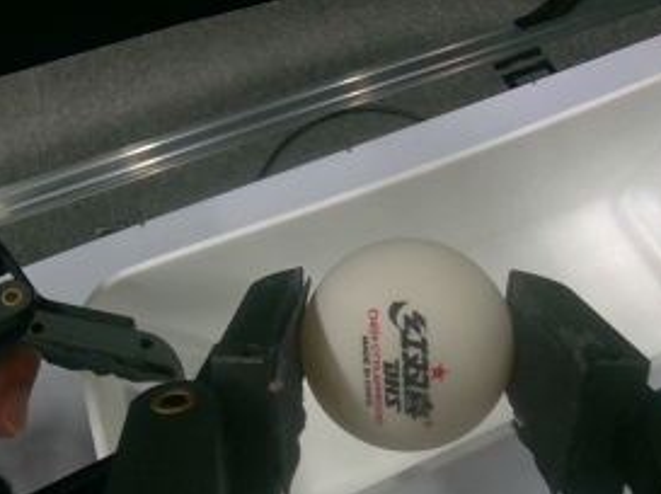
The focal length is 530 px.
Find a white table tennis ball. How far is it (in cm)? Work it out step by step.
Pixel: (407, 335)
Opposite edges: (303, 343), (512, 343)
Span in the image = 512 − 303 = 209 px
Actual span ≈ 3.6 cm
Distance from the camera = focal length × actual span / span in the image = 530 × 3.6 / 209 = 9.1 cm
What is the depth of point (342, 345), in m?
0.087
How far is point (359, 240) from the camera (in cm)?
22.2
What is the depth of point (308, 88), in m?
1.193
